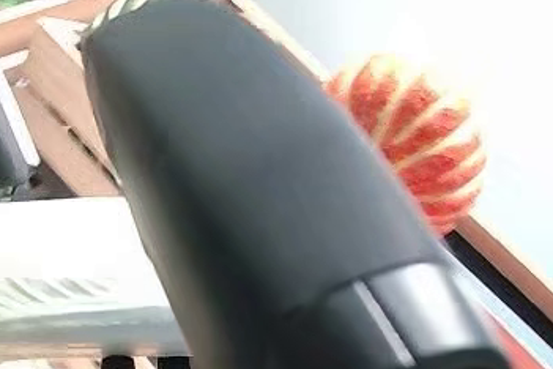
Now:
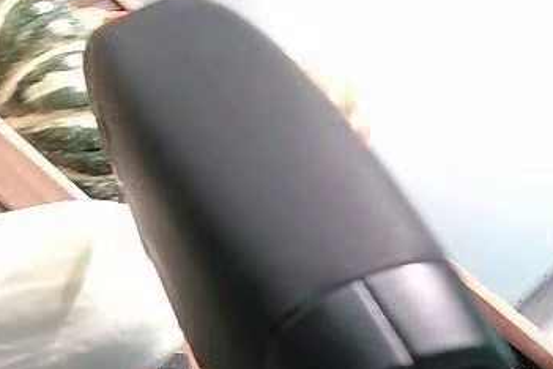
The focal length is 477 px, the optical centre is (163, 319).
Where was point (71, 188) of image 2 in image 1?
hidden
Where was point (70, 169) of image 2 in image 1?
hidden
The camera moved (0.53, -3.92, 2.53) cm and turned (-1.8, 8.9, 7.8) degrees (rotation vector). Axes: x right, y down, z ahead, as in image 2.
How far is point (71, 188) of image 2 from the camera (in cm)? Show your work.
Match in image 1: hidden, so can't triangulate
Depth by eye: about 45.1 cm
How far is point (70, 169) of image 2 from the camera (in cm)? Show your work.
Match in image 1: hidden, so can't triangulate
Depth by eye: about 45.9 cm
